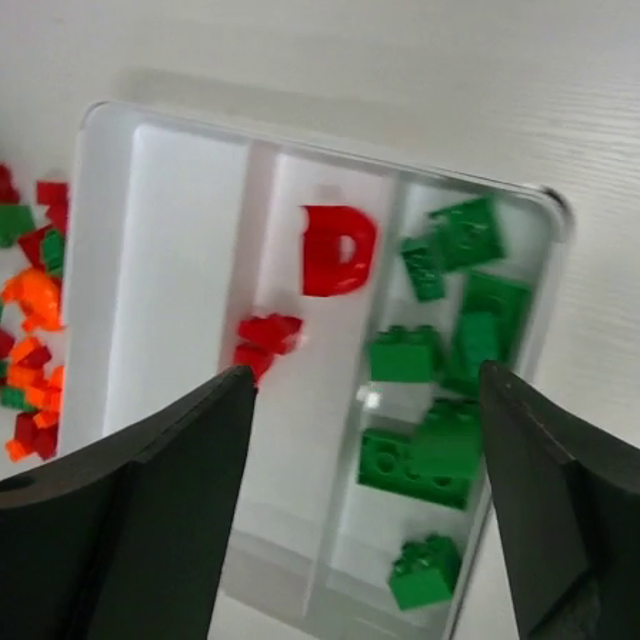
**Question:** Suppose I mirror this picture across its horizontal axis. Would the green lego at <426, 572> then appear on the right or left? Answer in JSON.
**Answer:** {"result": "right"}

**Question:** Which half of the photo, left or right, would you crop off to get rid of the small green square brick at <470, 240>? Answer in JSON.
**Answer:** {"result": "right"}

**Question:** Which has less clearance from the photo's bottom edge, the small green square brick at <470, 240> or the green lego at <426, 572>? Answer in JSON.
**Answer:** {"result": "the green lego"}

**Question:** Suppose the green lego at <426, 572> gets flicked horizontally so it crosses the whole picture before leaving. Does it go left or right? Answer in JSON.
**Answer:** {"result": "left"}

